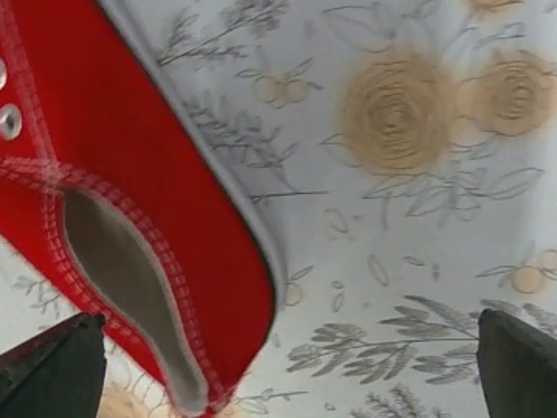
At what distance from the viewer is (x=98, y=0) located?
24.8 centimetres

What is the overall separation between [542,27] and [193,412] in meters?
0.174

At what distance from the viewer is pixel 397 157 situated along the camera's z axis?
24.7cm

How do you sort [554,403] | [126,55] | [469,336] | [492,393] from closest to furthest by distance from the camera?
[554,403] < [492,393] < [126,55] < [469,336]

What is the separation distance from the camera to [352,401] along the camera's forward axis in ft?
0.862

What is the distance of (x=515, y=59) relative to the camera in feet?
0.779

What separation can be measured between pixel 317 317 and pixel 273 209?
0.046 m

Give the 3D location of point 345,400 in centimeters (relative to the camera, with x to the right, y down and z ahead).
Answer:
(2.7, 7.6, 26.3)

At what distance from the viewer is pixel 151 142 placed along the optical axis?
0.218 meters

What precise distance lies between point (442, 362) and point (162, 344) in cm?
11.7

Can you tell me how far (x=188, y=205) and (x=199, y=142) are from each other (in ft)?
0.144

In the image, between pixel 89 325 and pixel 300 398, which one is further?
pixel 300 398

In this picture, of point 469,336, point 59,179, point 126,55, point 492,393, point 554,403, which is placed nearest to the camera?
point 554,403

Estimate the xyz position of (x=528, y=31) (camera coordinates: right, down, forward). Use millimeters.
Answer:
(88, -62, 236)

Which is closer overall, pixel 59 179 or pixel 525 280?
pixel 59 179

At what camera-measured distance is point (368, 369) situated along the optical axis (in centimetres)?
26.0

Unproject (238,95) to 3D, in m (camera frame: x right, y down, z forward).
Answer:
(-0.015, -0.041, 0.249)

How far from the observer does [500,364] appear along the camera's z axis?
13.4cm

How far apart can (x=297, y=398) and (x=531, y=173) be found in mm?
124

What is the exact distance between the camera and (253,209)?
254mm

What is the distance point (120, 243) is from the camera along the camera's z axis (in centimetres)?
20.3

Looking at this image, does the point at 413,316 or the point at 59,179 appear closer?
the point at 59,179

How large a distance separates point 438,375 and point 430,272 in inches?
1.63
